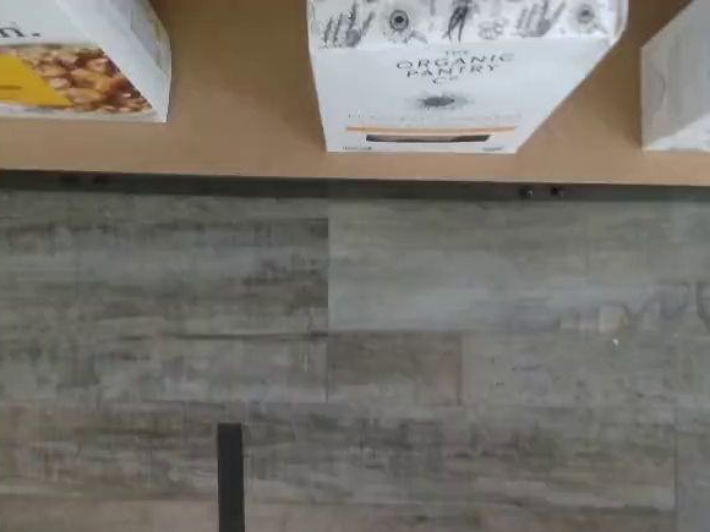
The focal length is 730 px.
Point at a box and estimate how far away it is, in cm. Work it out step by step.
Pixel: (447, 76)
Opposite edges: (315, 76), (585, 76)
Apparent size = 585 - 315 = 270 px
Real size ≈ 11.9 cm
Depth = focal length · real size / apparent size = 730 · 11.9 / 270 = 32.2 cm
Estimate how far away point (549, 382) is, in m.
0.532
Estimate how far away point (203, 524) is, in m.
0.541
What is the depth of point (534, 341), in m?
0.533
